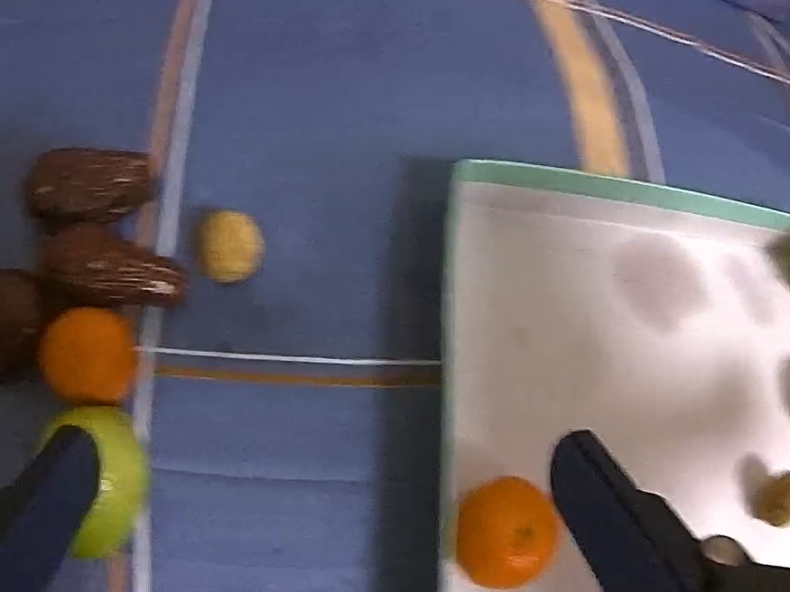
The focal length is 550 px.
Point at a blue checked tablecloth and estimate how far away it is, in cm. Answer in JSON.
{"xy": [311, 67], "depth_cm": 25.5}
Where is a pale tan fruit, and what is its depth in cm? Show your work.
Position in the image: (229, 245)
Edges: (231, 211), (231, 282)
Apparent size = 282 - 211 = 71 px
Physical size ≈ 2.6 cm
Depth = focal length × physical size / apparent size = 550 × 2.6 / 71 = 20.1 cm
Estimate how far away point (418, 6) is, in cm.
27.8
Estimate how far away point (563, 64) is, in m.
0.267
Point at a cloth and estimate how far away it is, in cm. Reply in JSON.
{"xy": [265, 506], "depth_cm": 17.9}
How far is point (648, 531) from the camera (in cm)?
6.9
